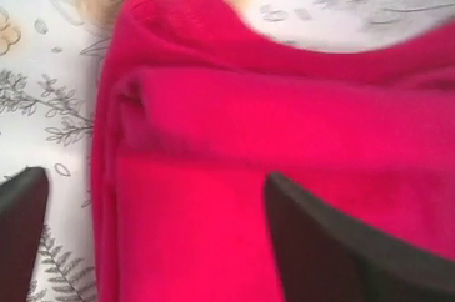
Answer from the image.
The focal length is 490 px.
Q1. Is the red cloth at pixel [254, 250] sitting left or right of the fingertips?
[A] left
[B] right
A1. B

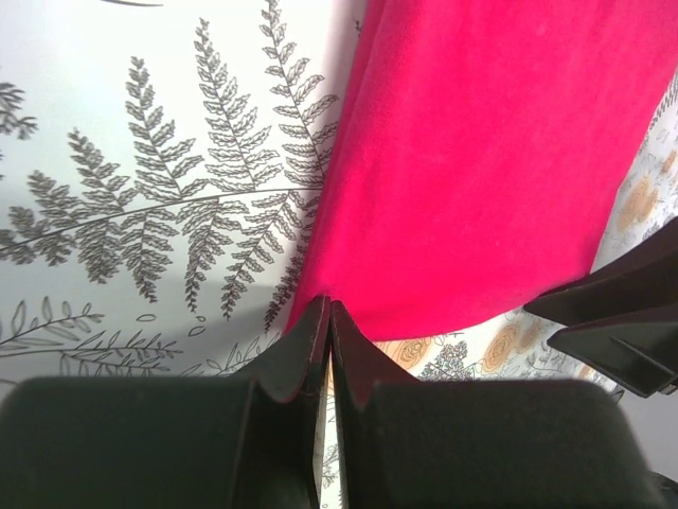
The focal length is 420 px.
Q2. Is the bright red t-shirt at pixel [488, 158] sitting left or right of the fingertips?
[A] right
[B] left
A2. A

